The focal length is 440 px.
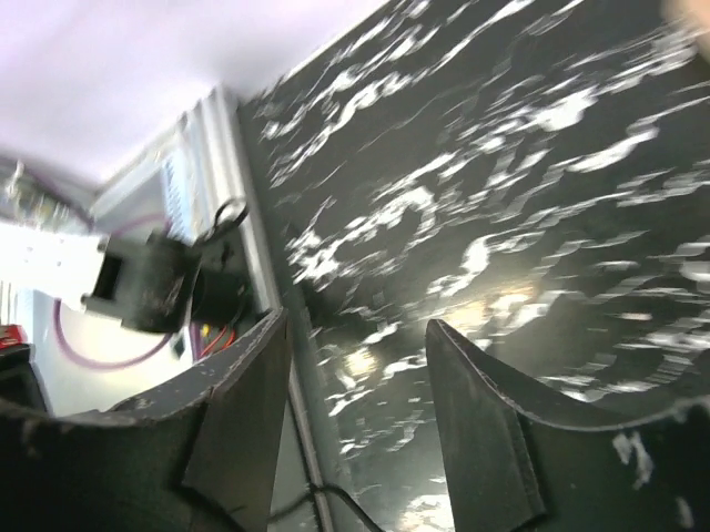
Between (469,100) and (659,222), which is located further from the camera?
(469,100)

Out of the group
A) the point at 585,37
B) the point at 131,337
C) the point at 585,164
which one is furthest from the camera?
the point at 131,337

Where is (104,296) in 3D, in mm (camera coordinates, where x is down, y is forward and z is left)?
(21, 345, 204)

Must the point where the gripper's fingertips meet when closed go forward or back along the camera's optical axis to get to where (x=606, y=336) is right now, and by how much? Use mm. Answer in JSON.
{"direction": "forward", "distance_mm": 153}

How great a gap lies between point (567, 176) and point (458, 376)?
295 mm

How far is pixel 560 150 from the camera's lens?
0.35m

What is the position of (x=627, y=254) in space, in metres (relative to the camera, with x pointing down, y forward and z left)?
(-0.012, 0.308, -0.191)

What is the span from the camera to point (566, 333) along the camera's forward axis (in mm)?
316

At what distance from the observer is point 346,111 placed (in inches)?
18.50

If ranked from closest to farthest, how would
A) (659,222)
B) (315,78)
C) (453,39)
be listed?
1. (659,222)
2. (453,39)
3. (315,78)

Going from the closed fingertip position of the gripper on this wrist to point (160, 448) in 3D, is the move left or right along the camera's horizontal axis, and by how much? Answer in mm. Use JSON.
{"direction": "left", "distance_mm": 24}

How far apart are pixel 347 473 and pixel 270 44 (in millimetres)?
516

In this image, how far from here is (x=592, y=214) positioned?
0.33 meters

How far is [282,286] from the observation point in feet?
1.50

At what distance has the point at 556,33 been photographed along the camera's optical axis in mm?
372

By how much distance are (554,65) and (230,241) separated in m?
0.37

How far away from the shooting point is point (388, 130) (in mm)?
436

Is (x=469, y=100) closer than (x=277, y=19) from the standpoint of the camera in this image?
Yes

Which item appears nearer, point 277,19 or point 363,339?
point 363,339

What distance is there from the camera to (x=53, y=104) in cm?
55.7

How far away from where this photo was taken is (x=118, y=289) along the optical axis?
1.124ft

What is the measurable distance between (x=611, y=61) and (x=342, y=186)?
0.842 feet

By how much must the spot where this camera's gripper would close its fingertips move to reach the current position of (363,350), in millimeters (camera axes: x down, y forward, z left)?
(53, 245, -5)

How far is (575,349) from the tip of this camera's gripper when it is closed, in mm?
228

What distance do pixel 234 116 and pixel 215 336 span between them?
0.964ft

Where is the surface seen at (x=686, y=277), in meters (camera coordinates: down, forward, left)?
(0.005, 0.288, -0.219)

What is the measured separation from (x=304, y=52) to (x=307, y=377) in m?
0.39
